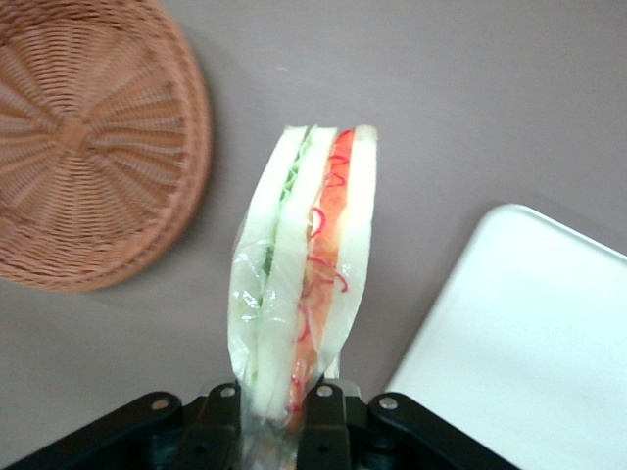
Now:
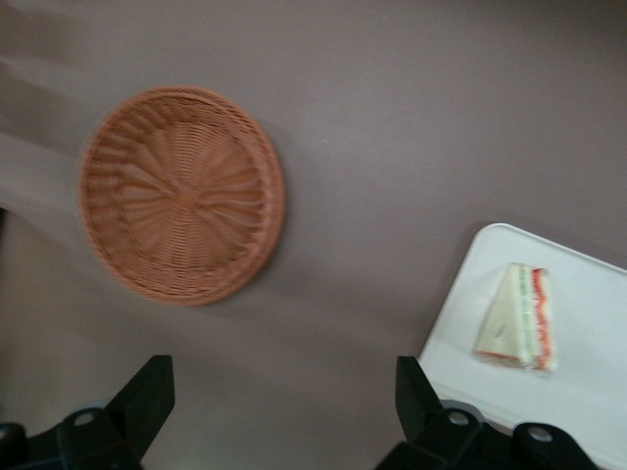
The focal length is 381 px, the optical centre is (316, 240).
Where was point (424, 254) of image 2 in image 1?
[408, 239]
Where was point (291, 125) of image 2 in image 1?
[233, 40]
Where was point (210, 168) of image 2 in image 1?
[109, 94]
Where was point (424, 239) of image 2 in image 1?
[410, 219]
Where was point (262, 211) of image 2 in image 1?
[183, 164]
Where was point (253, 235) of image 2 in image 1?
[169, 197]
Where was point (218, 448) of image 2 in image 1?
out of view
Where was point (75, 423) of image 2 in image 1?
on the gripper
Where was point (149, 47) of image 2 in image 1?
out of view
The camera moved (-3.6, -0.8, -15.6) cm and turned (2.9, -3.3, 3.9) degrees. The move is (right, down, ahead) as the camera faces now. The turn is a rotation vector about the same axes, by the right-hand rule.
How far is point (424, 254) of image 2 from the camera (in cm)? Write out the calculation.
In image 1: (408, 239)
Lens distortion: small
Corrected for the turn = (408, 239) rotated by (-2.9, 3.3, -3.9) degrees = (432, 251)
Shift in x = 432 − 424 = 8 px, too small to triangulate
Depth by eye ≈ 53.7 cm
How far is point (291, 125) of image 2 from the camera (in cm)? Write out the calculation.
In image 1: (233, 40)
Lens distortion: small
Corrected for the turn = (233, 40) rotated by (-2.9, 3.3, -3.9) degrees = (245, 71)
Shift in y = 71 − 125 = -54 px
Pixels from centre = 71 − 240 = -169 px
Depth = (focal length × move down − pixels from centre × move ahead) / shift = (381 × (-0.8) − (-169) × (-15.6)) / (-54) = (-304.8 − 2636.4) / (-54) = -2941.2 / (-54) = 54.5 cm
